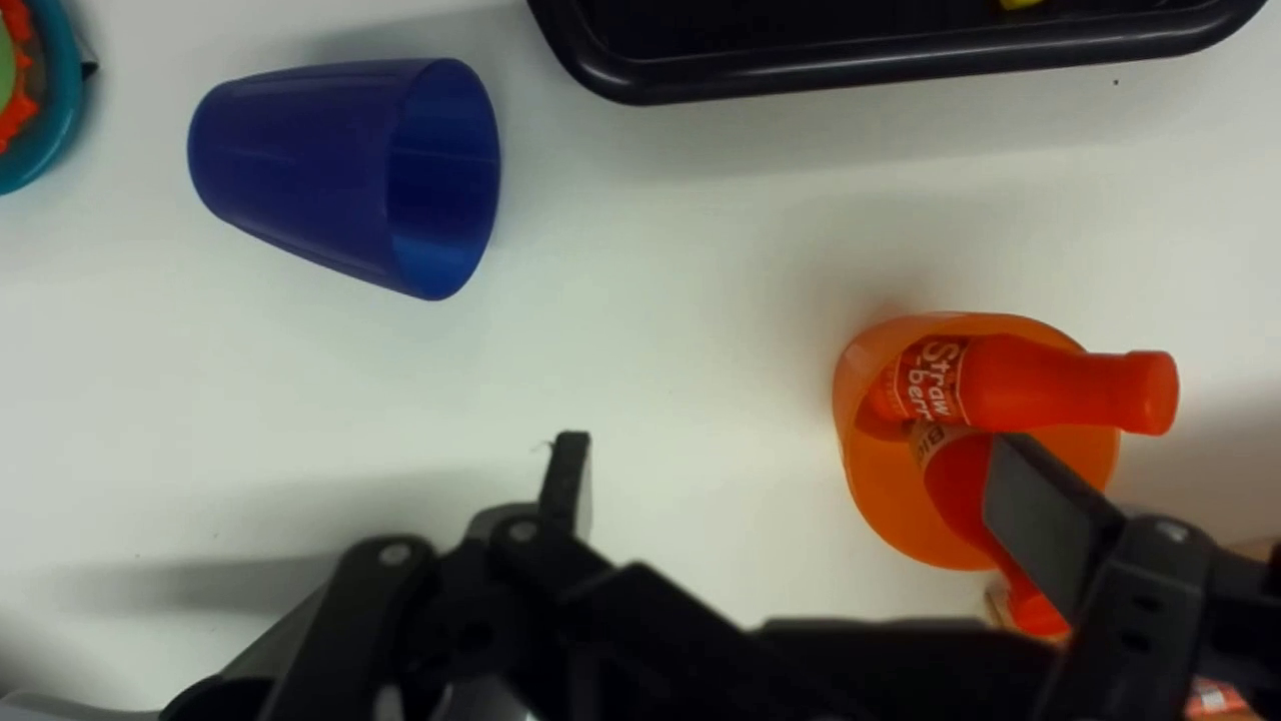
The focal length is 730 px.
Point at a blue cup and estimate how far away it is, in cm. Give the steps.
Pixel: (301, 165)
Opposite edges: (342, 63), (346, 275)
Span in the image = sqrt((346 - 342)^2 + (275 - 63)^2) = 212 px
Actual span ≈ 6.5 cm
Depth = focal length * actual span / span in the image = 730 * 6.5 / 212 = 22.4 cm
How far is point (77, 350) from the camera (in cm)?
29.8
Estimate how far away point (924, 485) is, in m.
0.218
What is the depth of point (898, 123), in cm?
26.7
